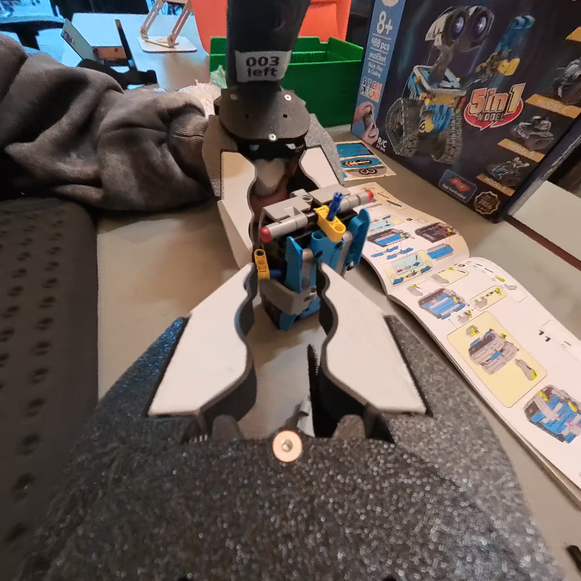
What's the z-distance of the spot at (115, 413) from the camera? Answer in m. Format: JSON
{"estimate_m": 0.062}
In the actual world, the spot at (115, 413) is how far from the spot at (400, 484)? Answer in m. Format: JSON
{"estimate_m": 0.067}
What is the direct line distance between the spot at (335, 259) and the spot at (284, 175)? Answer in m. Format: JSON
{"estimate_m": 0.103}
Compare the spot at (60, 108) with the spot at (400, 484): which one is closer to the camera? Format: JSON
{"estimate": "spot at (400, 484)"}
